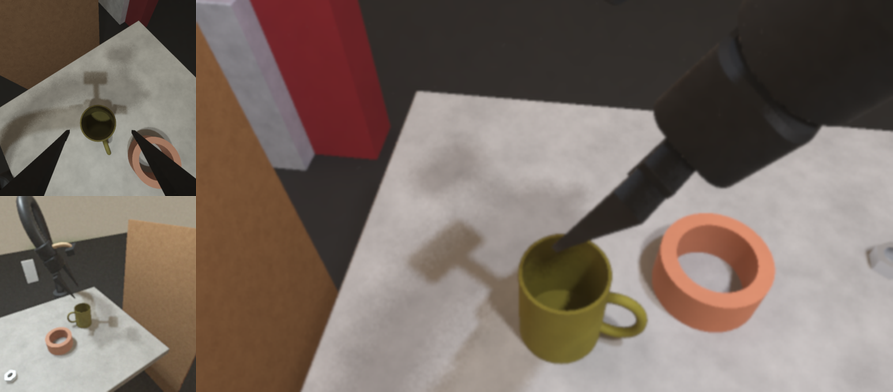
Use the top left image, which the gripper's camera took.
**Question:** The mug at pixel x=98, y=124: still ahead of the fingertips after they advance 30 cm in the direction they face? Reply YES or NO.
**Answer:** NO

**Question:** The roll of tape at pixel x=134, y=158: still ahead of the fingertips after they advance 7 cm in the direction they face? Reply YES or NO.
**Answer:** YES

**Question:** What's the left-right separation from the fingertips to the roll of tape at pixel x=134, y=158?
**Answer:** Right: 8.3 cm

